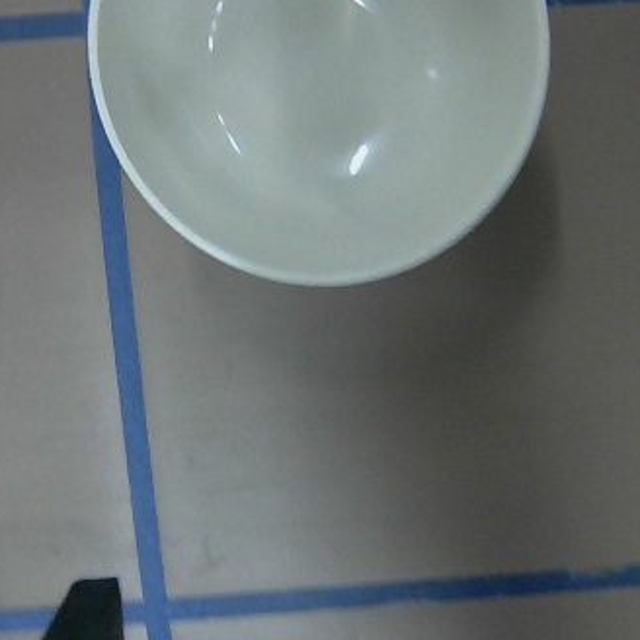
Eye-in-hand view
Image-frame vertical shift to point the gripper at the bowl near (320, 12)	up
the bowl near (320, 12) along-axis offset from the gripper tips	212 millimetres
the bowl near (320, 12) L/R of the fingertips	left
